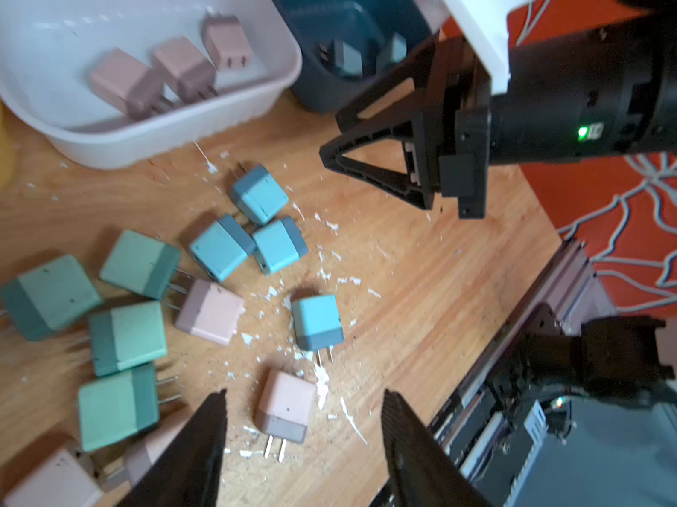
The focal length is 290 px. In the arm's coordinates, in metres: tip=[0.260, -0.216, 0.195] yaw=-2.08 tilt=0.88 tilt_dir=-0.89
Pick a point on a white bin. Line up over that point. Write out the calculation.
White bin: pixel (38, 40)
Going straight down, the gripper lands at: (215, 369)
Error right in the image ≈ -0.177 m
Error up in the image ≈ 0.255 m
Image right, in the arm's axes = (cos(yaw), sin(yaw)) = (cos(-2.08), sin(-2.08)) = (-0.487, -0.873)
Image up, in the arm's axes = (-sin(yaw), cos(yaw)) = (0.873, -0.487)
Move = error right × image right + error up × image up = -0.177 × (-0.487, -0.873) + 0.255 × (0.873, -0.487) = (0.309, 0.030) m
Target = tip + move = (0.260, -0.216) + (0.309, 0.030) = (0.569, -0.186) m
Distance to move = √(0.309² + 0.030²) = 0.310 m
Already lined up (within 0.02 m)? 0.310 ≥ 0.02, so no
